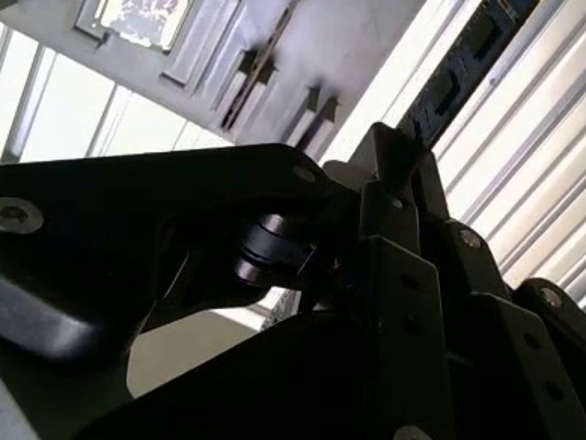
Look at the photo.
Give me the range from the camera to the surface at 351,41. 27.9 centimeters
Give me the range from the camera to the surface at 61,70. 30.9 centimeters
Give me the range from the camera to the surface at 455,29. 27.4 centimeters
Give me the range from the camera to the surface at 378,192. 12.0 centimeters
Give me the range from the camera to the surface at 576,86. 28.2 centimeters
Give me the range from the camera to the surface at 41,95. 31.9 centimeters
What's the depth to the surface at 422,335? 8.0 centimeters
